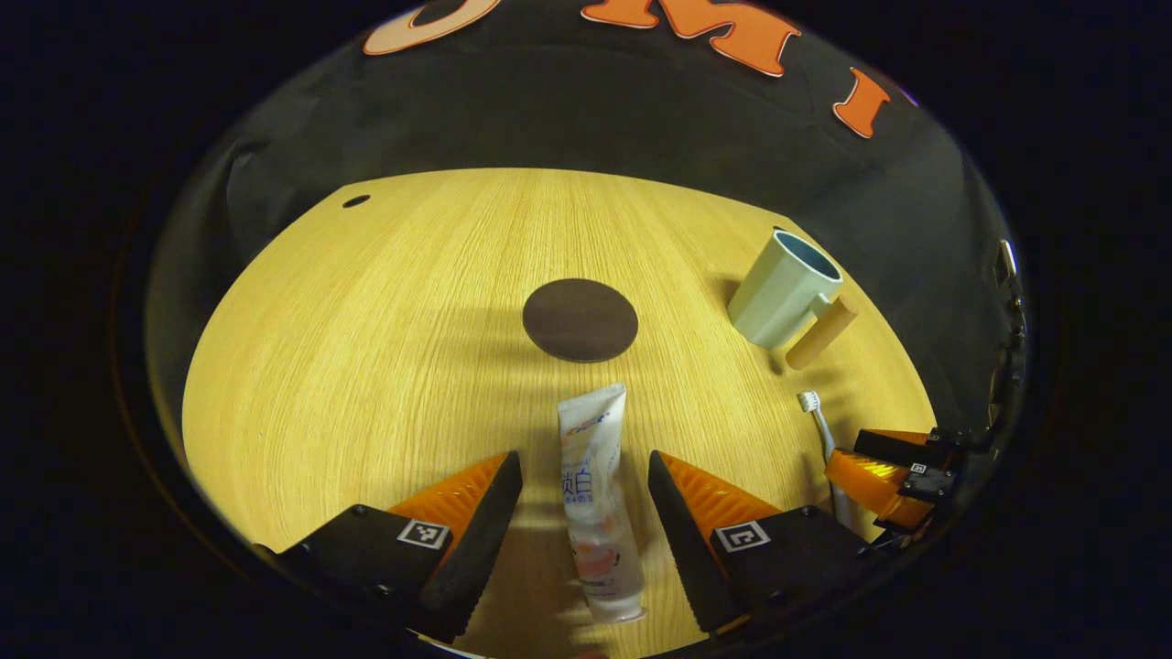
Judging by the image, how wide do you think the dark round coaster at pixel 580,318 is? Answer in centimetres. 8.6
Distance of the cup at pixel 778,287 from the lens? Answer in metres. 0.189
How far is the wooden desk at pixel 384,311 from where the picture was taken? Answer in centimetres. 18.9
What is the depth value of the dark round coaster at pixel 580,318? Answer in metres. 0.214
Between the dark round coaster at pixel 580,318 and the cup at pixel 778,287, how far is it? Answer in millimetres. 158
